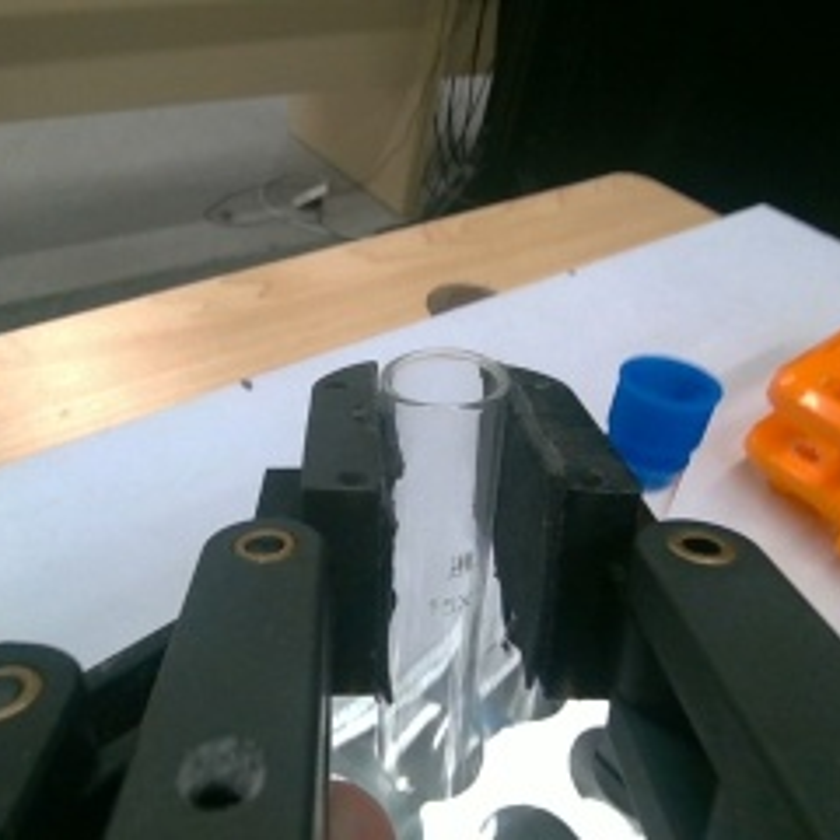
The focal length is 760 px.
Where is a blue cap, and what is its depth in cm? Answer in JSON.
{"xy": [670, 393], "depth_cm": 12.5}
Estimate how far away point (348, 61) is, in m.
1.56
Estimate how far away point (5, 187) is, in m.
1.79
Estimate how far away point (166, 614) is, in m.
0.22
